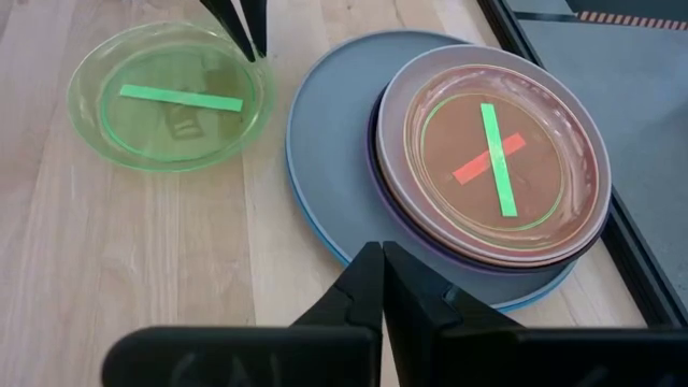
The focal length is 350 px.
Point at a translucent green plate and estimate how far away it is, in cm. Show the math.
Pixel: (167, 97)
Edges: (68, 96), (272, 96)
Size in the image = 272 − 68 = 204 px
Physical size ≈ 16.1 cm
Distance from the camera = focal length × physical size ÷ size in the image = 350 × 16.1 ÷ 204 = 27.6 cm
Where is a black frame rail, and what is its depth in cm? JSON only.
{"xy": [521, 41], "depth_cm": 39.1}
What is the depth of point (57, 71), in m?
0.285
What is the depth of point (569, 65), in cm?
193.8
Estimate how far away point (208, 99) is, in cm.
29.7
